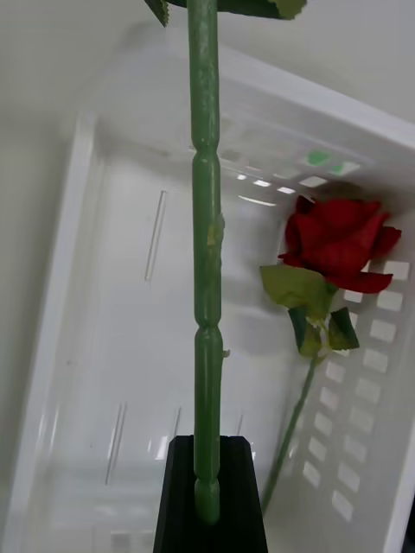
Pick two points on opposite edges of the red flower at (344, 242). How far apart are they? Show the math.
Actual span ≈ 8.3 cm
Edges: (285, 230), (389, 251)
Span in pixels = √((389 - 285)² + (251 - 230)²) = 106 px
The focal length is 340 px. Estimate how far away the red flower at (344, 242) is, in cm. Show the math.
Distance = focal length × actual span / span in pixels = 340 × 8.3 / 106 = 26.6 cm
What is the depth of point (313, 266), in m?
0.263
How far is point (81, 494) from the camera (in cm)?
27.9
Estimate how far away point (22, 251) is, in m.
0.256
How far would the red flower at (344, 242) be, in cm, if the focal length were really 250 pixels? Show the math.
Distance = focal length × actual span / span in pixels = 250 × 8.3 / 106 = 19.6 cm
